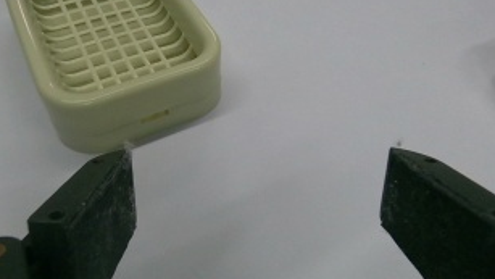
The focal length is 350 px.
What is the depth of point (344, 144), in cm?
17.9
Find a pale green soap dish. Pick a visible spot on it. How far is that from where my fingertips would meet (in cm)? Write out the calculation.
Where the fingertips would meet: pixel (252, 173), depth ≈ 11.4 cm
Pale green soap dish: pixel (121, 42), depth ≈ 19.1 cm
Ahead = object depth - fingertip depth = 19.1 - 11.4 = 7.7 cm
Right of the fingertips ≈ -6.5 cm
Down from the fingertips ≈ -6.6 cm
Straight-line distance = √(ahead² + right² + down²) = √(7.7² + (-6.5)² + (-6.6)²) = 12.0 cm
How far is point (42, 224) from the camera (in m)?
0.065
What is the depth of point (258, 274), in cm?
14.1
